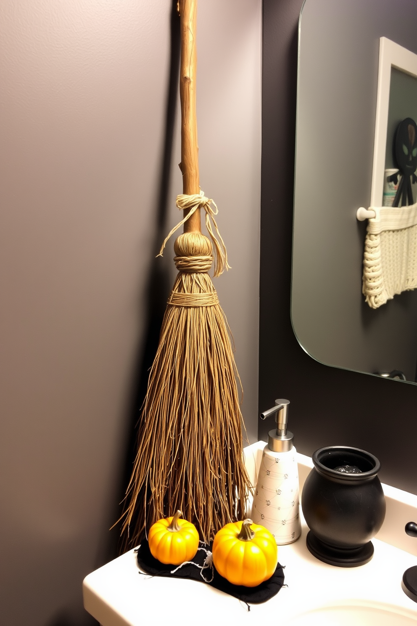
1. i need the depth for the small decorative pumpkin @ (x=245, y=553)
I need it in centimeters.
77.5
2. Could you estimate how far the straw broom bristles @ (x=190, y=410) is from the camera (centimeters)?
85.9
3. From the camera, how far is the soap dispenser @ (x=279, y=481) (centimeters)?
88.4
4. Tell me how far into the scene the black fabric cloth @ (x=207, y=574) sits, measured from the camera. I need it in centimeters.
81.2
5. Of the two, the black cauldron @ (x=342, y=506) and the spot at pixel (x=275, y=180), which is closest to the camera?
black cauldron @ (x=342, y=506)
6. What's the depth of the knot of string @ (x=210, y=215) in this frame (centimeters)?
88.2
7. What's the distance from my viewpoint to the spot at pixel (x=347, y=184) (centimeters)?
92.8
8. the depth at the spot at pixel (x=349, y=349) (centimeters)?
94.7
